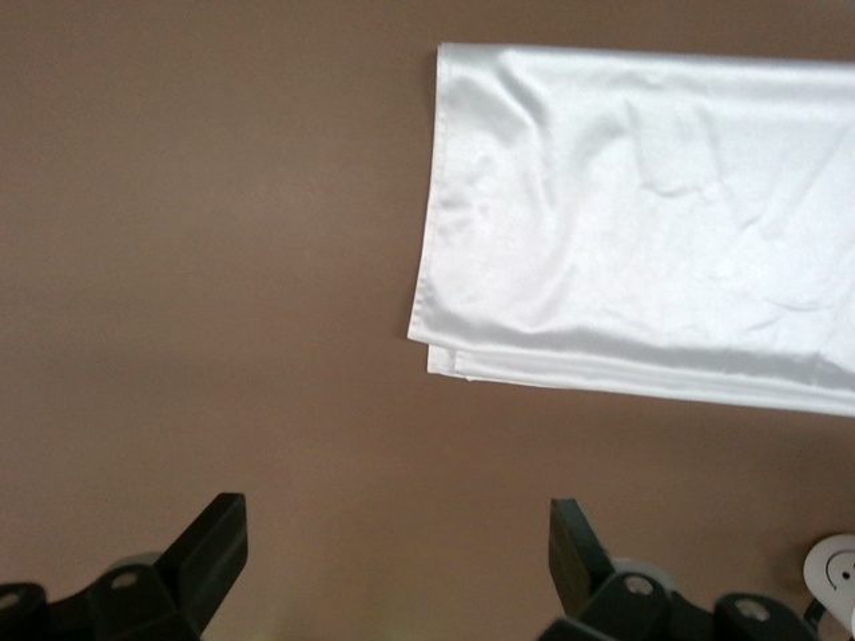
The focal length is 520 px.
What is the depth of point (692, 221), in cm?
54.3
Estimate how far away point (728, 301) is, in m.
0.549
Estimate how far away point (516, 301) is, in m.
0.566
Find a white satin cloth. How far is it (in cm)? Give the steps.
Location: (641, 214)
Endpoints: (630, 393), (648, 54)
Size in the image = √((648 − 630)² + (393 − 54)²) = 339 px
Actual size ≈ 35.5 cm
Depth = focal length × actual size ÷ size in the image = 520 × 35.5 ÷ 339 = 54.5 cm
